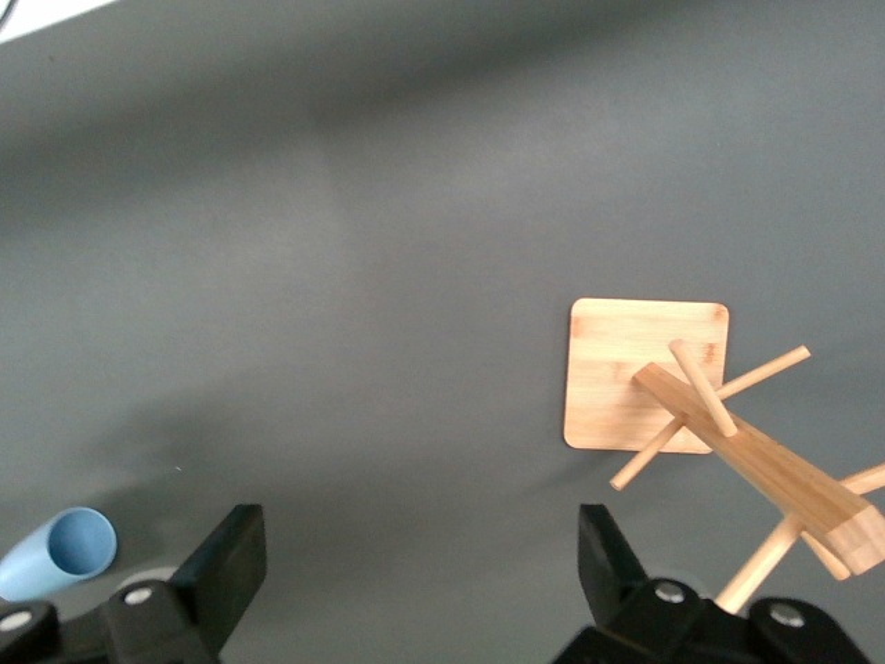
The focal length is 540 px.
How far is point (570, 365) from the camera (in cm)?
56.6
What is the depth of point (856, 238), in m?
0.538
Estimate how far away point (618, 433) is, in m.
0.573
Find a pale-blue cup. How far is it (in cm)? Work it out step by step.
Pixel: (72, 547)
Edges: (42, 526), (66, 587)
Size in pixels = √((66 - 42)² + (587 - 526)²) = 66 px
Real size ≈ 7.0 cm
Depth = focal length · real size / size in pixels = 540 · 7.0 / 66 = 57.3 cm
